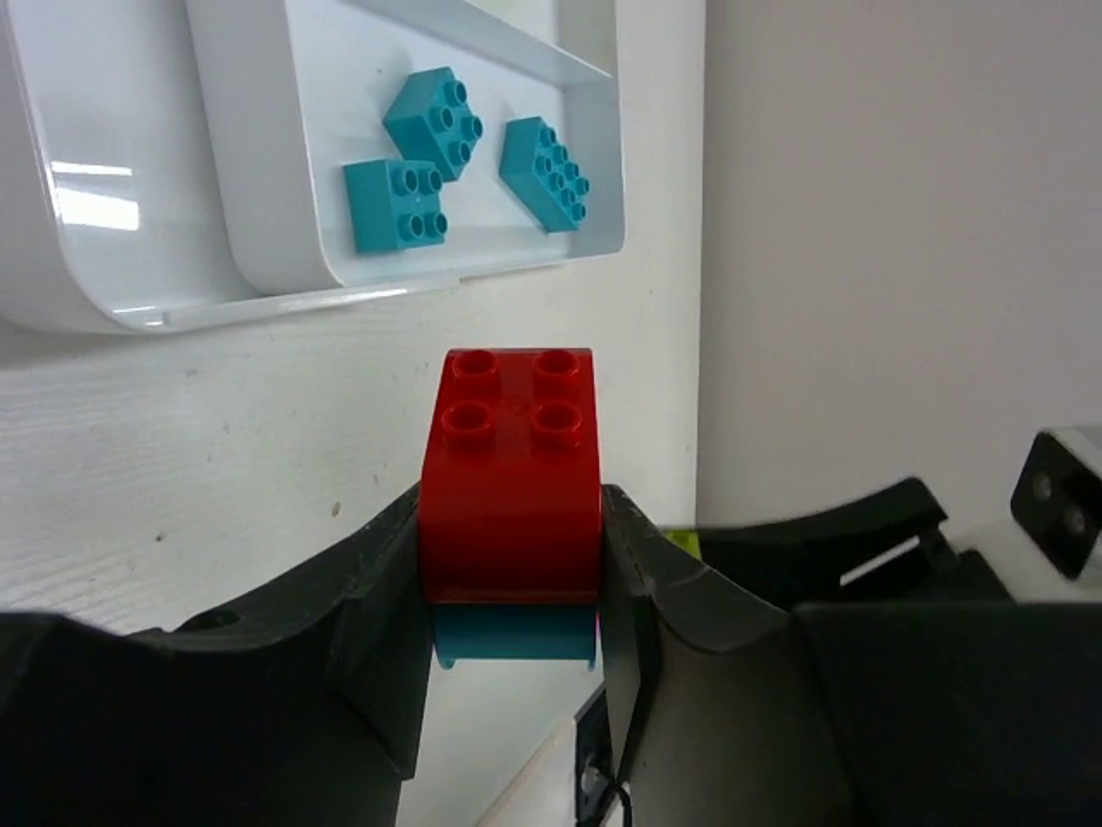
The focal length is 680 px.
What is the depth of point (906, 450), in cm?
71.3
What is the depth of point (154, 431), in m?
0.19
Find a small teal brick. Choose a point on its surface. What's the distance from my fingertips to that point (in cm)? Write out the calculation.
Where the fingertips would meet: pixel (528, 496), depth ≈ 14.9 cm
Small teal brick: pixel (431, 121), depth ≈ 25.8 cm
Ahead = object depth - fingertip depth = 25.8 - 14.9 = 10.9 cm
Right of the fingertips ≈ -4.2 cm
Down from the fingertips ≈ -13.2 cm
Distance = sqrt(ahead^2 + right^2 + down^2) = sqrt(10.9^2 + (-4.2)^2 + (-13.2)^2) = 17.6 cm
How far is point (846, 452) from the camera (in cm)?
74.0
